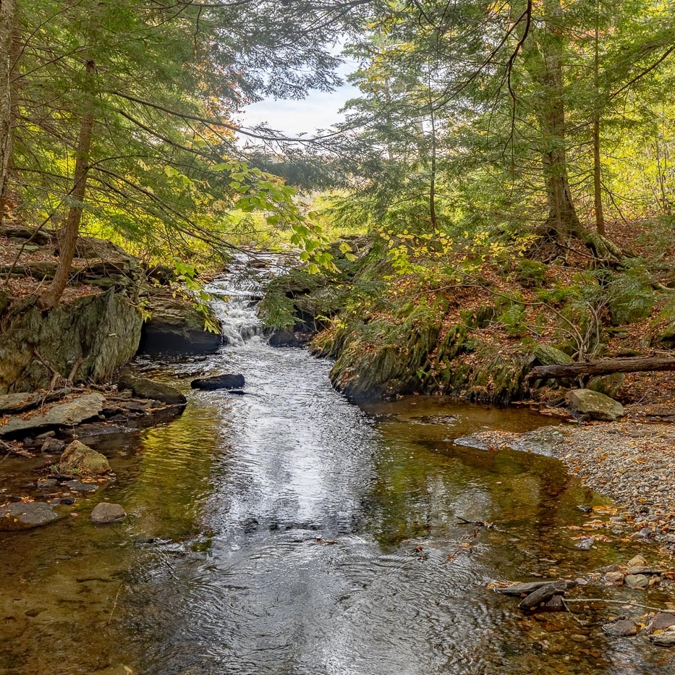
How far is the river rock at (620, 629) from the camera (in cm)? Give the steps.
Opposite edges: (602, 629), (637, 626)
Physical size ~ 26.7 cm
Apparent size = sqrt((637 - 602)**2 + (629 - 626)**2) = 35 px
Focal length ~ 540 px
Distance from the camera = focal length * physical size / apparent size = 540 * 26.7 / 35 = 411.9 cm
